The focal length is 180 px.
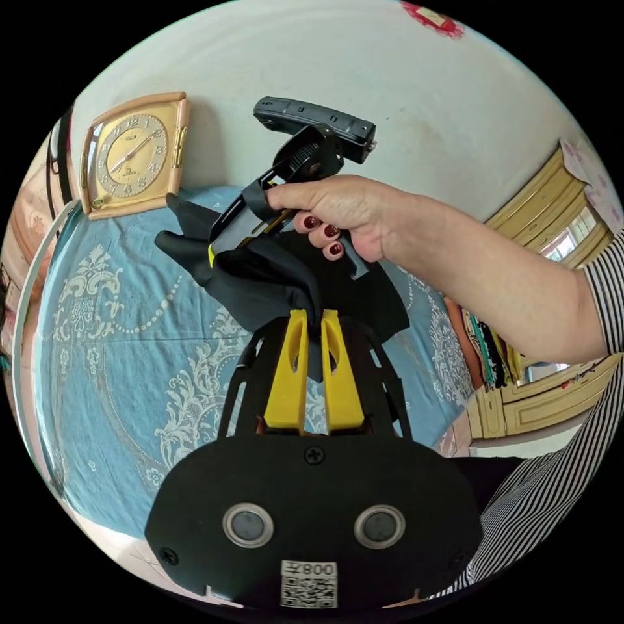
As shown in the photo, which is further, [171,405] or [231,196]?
[231,196]

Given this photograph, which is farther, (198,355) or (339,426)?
(198,355)

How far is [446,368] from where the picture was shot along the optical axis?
545 mm

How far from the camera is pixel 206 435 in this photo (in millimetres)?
250

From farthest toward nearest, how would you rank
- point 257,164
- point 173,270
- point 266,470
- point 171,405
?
point 257,164
point 173,270
point 171,405
point 266,470

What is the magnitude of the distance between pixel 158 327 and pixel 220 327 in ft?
0.446

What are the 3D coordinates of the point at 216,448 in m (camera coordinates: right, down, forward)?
(-0.032, 0.044, 0.046)

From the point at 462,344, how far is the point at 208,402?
91.5cm

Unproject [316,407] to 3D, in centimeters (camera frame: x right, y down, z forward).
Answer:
(0.7, 18.9, 35.1)

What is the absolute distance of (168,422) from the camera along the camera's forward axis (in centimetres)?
23.0

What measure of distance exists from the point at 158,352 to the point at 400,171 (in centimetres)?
107.7

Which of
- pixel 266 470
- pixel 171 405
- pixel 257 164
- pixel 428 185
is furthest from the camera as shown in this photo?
pixel 428 185

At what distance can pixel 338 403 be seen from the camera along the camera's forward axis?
68 millimetres

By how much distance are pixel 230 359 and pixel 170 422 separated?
17.2 centimetres

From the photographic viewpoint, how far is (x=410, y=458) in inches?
1.69

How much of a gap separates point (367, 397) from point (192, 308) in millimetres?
386

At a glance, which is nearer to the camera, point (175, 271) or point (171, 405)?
point (171, 405)

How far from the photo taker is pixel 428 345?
55.1cm

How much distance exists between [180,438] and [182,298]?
0.282 meters

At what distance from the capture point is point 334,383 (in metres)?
0.076

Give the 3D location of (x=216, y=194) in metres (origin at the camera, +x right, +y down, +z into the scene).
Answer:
(-0.326, -0.412, 0.481)

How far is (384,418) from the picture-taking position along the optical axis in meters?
0.061

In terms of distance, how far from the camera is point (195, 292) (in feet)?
1.143
